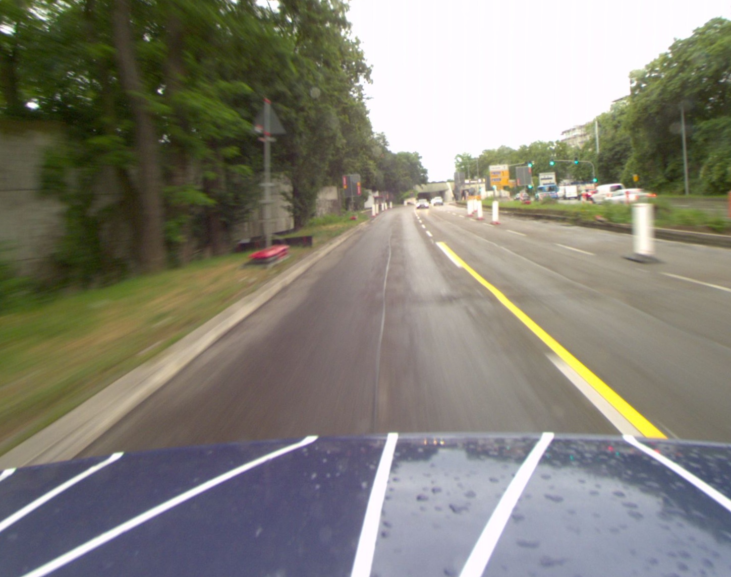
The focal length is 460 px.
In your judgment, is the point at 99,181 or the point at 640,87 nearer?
the point at 99,181

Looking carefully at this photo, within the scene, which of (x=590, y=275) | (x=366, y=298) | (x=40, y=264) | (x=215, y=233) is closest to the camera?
(x=366, y=298)

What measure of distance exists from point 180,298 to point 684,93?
50266 mm

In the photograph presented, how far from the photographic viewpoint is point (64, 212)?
418 inches

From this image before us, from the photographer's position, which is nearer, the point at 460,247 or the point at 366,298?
the point at 366,298

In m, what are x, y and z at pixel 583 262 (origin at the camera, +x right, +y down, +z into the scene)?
(5.28, -0.65, 10.78)

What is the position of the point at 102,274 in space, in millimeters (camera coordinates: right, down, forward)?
(-7910, -528, 14629)

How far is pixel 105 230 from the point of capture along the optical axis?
14.6 metres

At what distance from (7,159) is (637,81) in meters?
59.4

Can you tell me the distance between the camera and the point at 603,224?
19.6 meters

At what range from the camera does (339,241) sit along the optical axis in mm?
17568

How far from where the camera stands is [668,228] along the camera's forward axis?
16.5 meters

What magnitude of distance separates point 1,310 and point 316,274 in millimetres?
5584

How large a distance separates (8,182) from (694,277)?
46.0 feet

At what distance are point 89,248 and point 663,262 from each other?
1559 cm

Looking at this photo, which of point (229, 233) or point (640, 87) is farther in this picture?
point (640, 87)

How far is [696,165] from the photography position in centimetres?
4564

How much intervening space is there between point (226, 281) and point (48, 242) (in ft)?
15.6

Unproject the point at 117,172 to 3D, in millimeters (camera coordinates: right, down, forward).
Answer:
(-7219, -3456, 13541)

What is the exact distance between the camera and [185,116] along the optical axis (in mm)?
10819

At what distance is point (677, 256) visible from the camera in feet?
35.6

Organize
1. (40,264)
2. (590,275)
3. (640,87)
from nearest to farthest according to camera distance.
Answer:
(590,275) < (40,264) < (640,87)

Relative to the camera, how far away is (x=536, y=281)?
8785 mm
